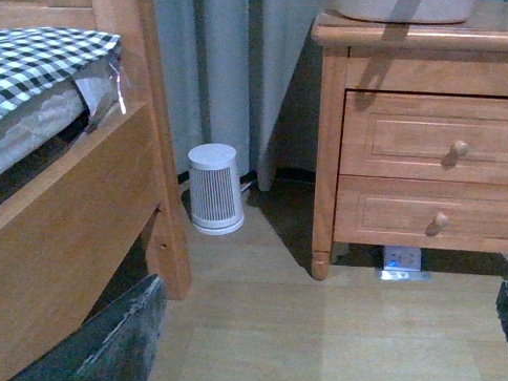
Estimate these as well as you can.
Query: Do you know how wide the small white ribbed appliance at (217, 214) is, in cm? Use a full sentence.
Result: Measured across, the small white ribbed appliance at (217, 214) comes to 11.3 centimeters.
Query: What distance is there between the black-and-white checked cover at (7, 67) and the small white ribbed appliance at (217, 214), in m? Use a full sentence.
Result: As the crow flies, the black-and-white checked cover at (7, 67) to the small white ribbed appliance at (217, 214) is 0.610 meters.
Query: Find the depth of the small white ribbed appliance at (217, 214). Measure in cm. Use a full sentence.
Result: The camera is separated from the small white ribbed appliance at (217, 214) by 98.3 centimeters.
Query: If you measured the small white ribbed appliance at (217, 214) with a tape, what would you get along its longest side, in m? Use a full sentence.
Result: The longest measurement of the small white ribbed appliance at (217, 214) is around 0.218 meters.
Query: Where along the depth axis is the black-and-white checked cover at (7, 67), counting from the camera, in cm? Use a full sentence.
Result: The black-and-white checked cover at (7, 67) has a depth from the camera of 40.1 centimeters.
